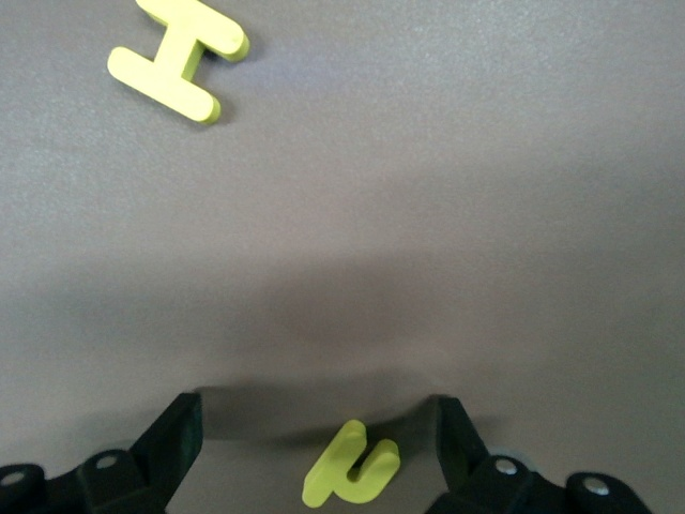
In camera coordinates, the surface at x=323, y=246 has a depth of 13.0 cm.
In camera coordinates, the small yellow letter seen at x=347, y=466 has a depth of 13.9 cm.
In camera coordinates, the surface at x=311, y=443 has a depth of 14.6 cm.
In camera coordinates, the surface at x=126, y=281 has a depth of 13.3 cm.
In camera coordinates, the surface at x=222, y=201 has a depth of 12.8 cm.
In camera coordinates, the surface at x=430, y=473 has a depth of 14.8 cm.
